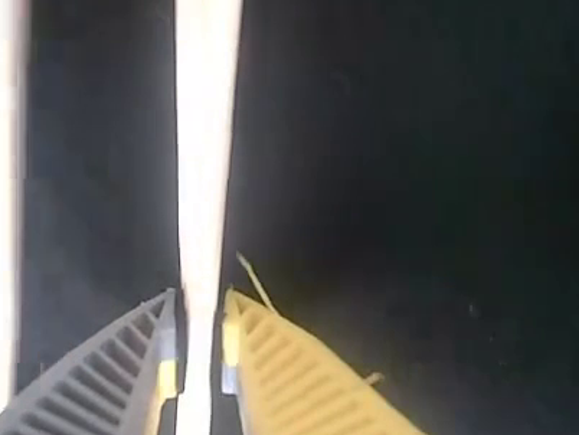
<question>Tell me how far into the scene the point at (28, 150) sits, measured from the camera. A rough figure will do.</question>
<answer>12 centimeters.</answer>
<question>Find the real distance, not the image one, between the point at (497, 418) and the point at (28, 150). A rough figure will do.</question>
<answer>approx 10 centimeters</answer>
<question>What's the camera depth reading for the point at (497, 418)? A rough figure will do.</question>
<answer>About 13 centimeters from the camera.</answer>
<question>From this vantage point, how far off is the point at (287, 143)? A rough figure will do.</question>
<answer>Approximately 11 centimeters.</answer>
<question>Along the viewing direction, how far away is the point at (238, 114)? A rough figure will do.</question>
<answer>Somewhere near 11 centimeters.</answer>
